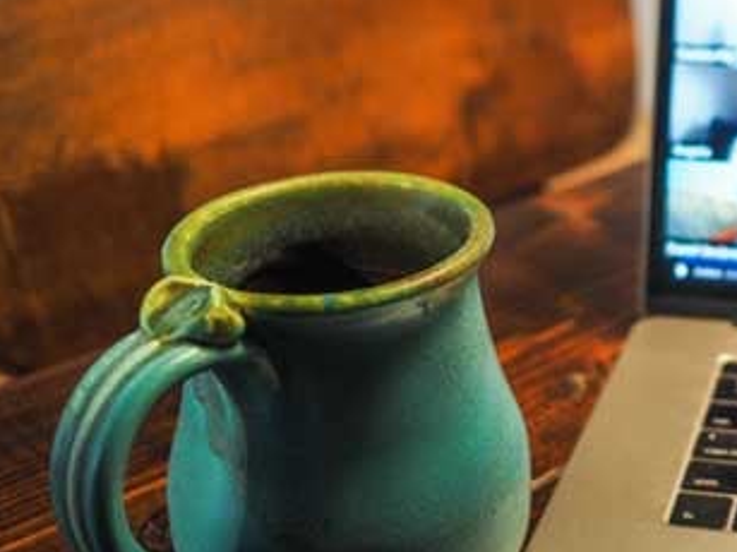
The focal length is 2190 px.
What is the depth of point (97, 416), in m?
0.523
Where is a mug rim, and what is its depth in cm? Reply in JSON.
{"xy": [344, 298], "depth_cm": 54.2}
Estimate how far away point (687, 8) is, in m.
0.732
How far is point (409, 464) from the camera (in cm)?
56.8
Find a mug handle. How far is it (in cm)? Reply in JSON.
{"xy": [111, 438], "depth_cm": 52.4}
